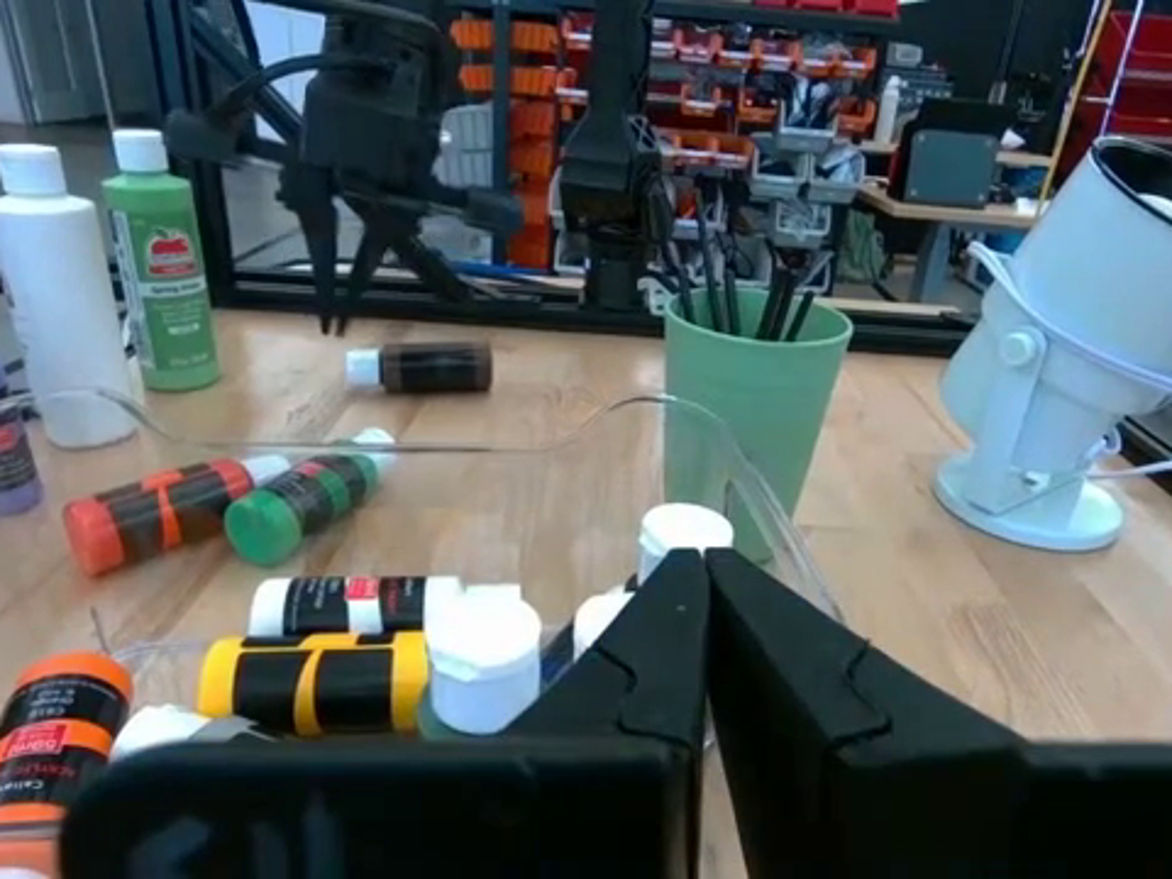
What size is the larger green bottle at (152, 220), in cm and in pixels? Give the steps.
True span ≈ 16.1 cm
Edges: (136, 129), (182, 389)
Span in the image = sqrt((182 - 136)^2 + (389 - 129)^2) = 264 px
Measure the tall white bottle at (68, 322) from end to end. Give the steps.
True span ≈ 16.2 cm
Edges: (21, 144), (101, 443)
Span in the image = sqrt((101 - 21)^2 + (443 - 144)^2) = 310 px
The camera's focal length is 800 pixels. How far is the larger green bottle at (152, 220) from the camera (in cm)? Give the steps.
Depth = focal length * true span / span in the image = 800 * 16.1 / 264 = 48.8 cm
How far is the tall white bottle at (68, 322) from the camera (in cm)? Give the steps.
Depth = focal length * true span / span in the image = 800 * 16.2 / 310 = 41.8 cm
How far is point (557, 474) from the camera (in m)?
0.462
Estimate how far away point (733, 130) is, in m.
2.067
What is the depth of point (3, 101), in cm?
437.9
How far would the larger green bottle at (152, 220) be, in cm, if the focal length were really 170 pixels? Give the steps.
Depth = focal length * true span / span in the image = 170 * 16.1 / 264 = 10.4 cm
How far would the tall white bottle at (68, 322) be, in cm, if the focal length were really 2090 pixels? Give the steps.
Depth = focal length * true span / span in the image = 2090 * 16.2 / 310 = 109.2 cm
